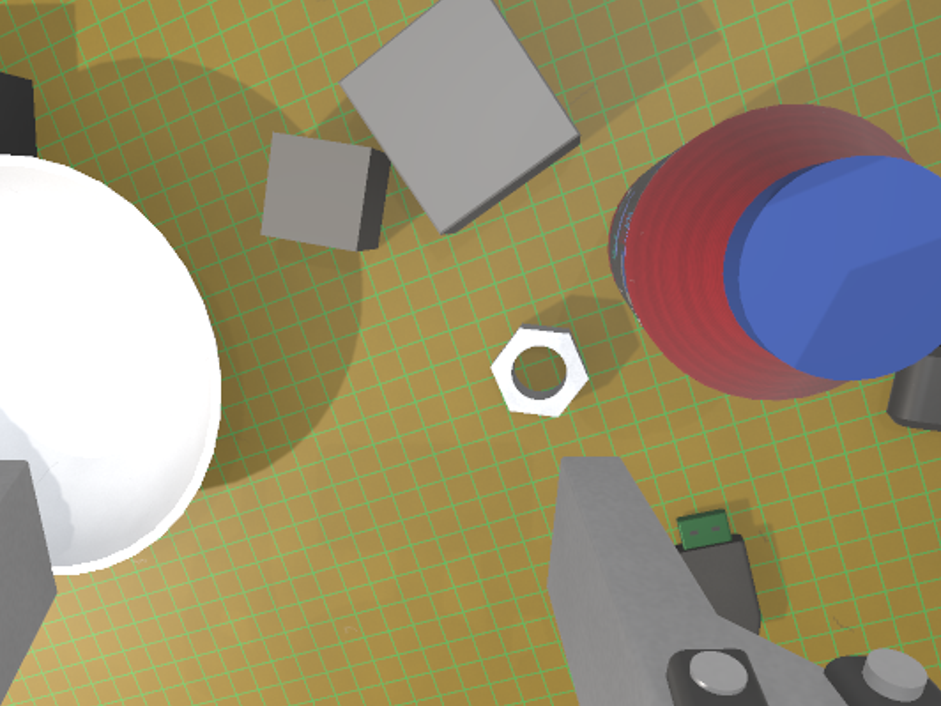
- Tell me how much farther the gripper must advance to line up with the plug @ (x=720, y=567). Answer in inches. Tell me briefly.
- 4.7 inches more.
- How big is the sideways gap from the hand to the nut, and which way? Answer in inches. Tell me briefly.
- From here, 2.2 inches right.
- So is point (x=826, y=287) left of the fingers, or right of them? Tell me briefly.
- Should be right.
- how much the gripper must go left-right, up-down and front-back for touching the block @ (x=460, y=108)? Answer in inches. Tell me briefly.
- Go 1.3 inches right, 1.2 inches up and 5.8 inches forward.
- Give the horizontal offset in the image from the fingertips to the plug @ (x=720, y=567). Answer in inches. Tell me briefly.
- Maybe 4.6 inches right.
- By how much, and which way, is the bottle off to the side of the gripper? Answer in inches. Tell me briefly.
- 2.6 inches right, roughly.
- How far ahead along the tool axis is the cube @ (x=326, y=193) from the TCP? Answer in inches. Tell me briefly.
- Looks like 6.1 inches.
